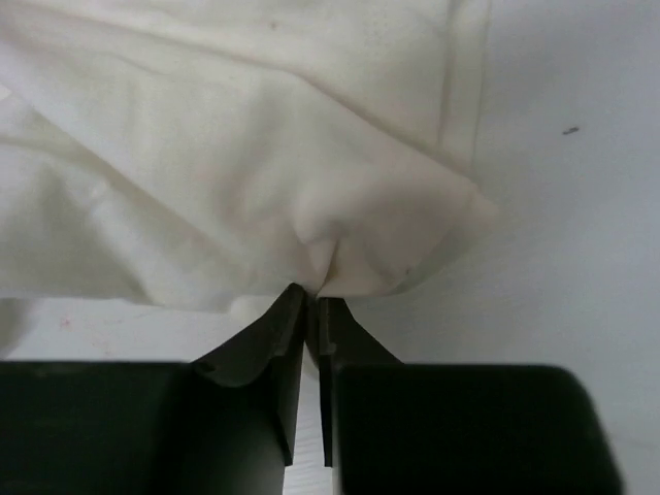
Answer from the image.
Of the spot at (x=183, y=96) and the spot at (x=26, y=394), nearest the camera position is the spot at (x=26, y=394).
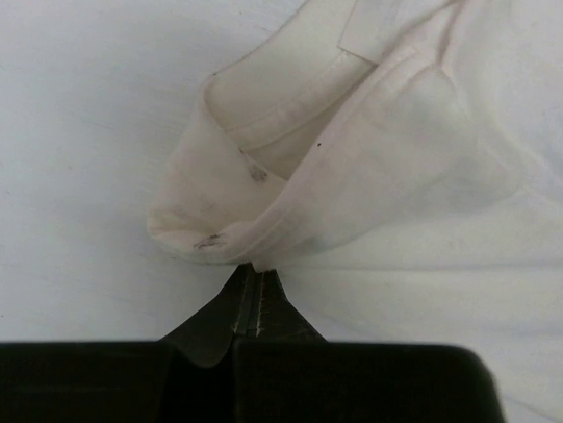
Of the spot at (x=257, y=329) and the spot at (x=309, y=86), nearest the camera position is the spot at (x=257, y=329).
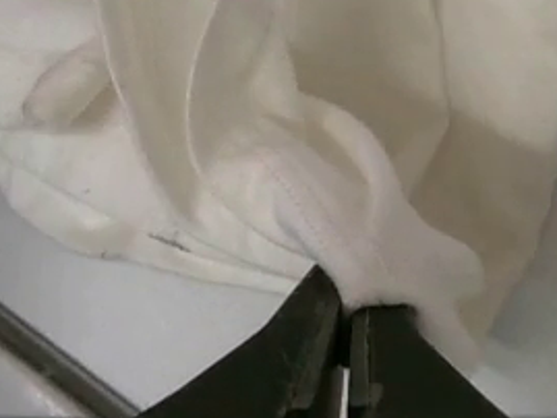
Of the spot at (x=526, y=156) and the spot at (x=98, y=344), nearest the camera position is the spot at (x=526, y=156).
